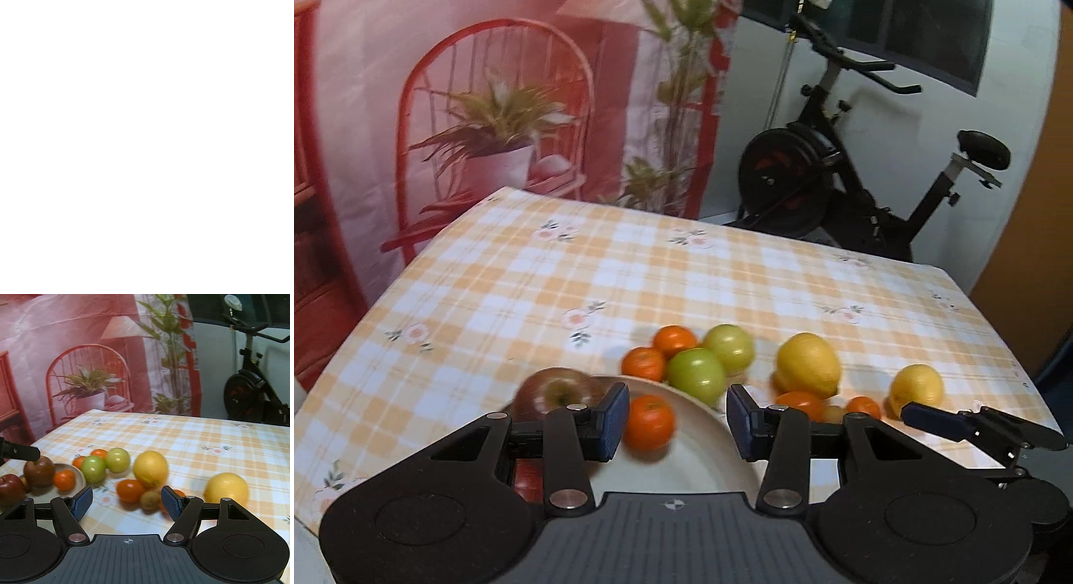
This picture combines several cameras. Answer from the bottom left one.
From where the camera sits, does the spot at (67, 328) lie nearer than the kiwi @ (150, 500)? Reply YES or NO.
NO.

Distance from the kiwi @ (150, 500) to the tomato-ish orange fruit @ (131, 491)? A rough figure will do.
3 cm.

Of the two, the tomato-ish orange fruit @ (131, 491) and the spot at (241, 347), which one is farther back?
The spot at (241, 347).

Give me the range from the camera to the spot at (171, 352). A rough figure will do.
86 cm.

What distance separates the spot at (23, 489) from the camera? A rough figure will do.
23 cm.

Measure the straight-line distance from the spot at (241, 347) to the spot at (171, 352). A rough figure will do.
99 cm.

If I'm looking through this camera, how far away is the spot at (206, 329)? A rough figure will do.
119 cm.

